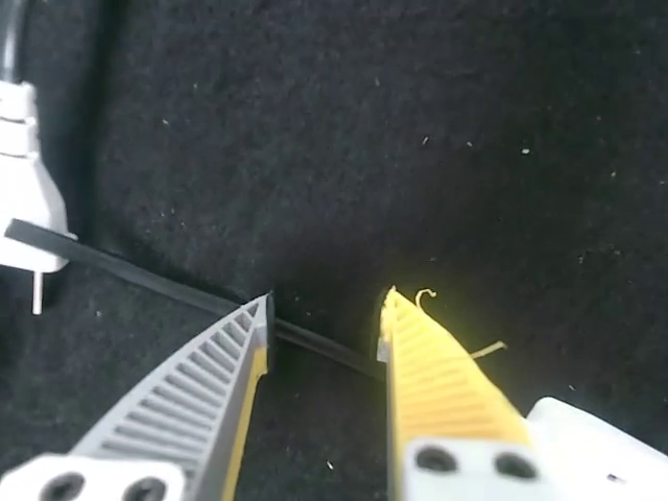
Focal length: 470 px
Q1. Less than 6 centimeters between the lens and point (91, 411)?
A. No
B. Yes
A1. A. No

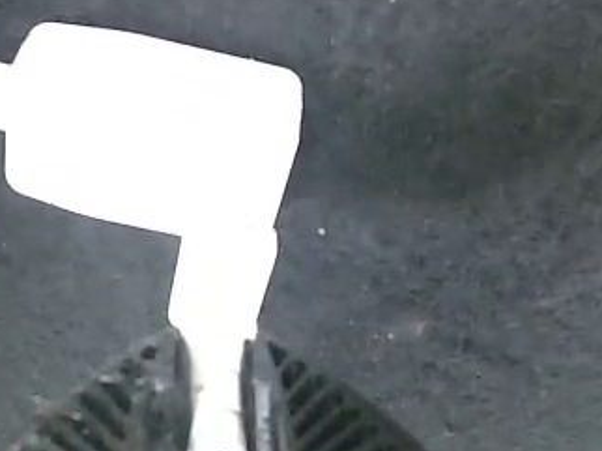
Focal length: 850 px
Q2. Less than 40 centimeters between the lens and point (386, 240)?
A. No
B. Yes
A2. B. Yes

